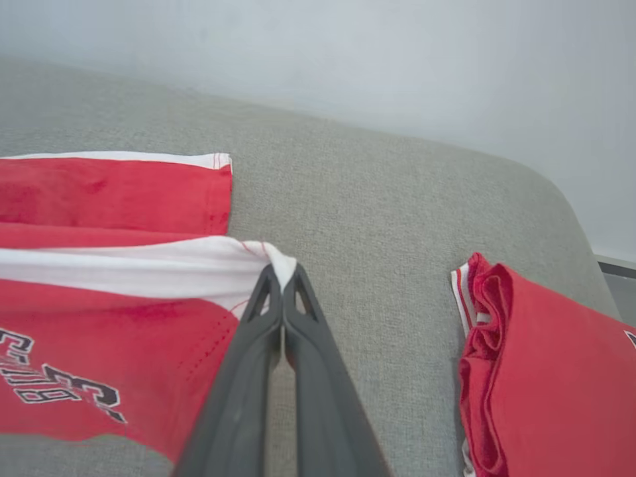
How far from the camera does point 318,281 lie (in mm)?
246

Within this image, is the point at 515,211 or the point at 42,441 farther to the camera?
the point at 515,211

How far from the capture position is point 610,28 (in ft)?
1.403

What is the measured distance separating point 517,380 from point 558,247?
0.686 feet

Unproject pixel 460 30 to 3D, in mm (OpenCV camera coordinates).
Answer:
(182, -268, 443)

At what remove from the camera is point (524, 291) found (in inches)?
9.62

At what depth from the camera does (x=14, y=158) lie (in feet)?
0.806

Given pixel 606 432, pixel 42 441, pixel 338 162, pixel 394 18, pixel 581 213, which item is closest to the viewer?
pixel 42 441

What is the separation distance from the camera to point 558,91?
49.5 cm

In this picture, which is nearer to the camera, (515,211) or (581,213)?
(515,211)

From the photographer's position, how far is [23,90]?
0.304 m

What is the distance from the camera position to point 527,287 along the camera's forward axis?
0.816ft

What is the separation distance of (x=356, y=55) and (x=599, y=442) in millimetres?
490

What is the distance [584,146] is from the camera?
55.8cm

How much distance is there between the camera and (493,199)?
36.7cm

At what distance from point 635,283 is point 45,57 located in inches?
55.53

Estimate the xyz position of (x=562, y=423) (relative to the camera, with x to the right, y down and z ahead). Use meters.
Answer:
(0.157, 0.119, 0.204)

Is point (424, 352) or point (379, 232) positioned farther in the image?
point (379, 232)

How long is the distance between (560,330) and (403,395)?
129 millimetres

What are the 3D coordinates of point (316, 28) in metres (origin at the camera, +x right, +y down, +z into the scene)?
(-0.003, -0.279, 0.451)

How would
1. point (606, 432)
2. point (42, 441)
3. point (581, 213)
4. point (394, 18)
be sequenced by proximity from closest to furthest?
point (42, 441) → point (606, 432) → point (394, 18) → point (581, 213)

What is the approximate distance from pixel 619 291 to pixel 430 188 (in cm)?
82.5

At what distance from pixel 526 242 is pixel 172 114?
0.381 m
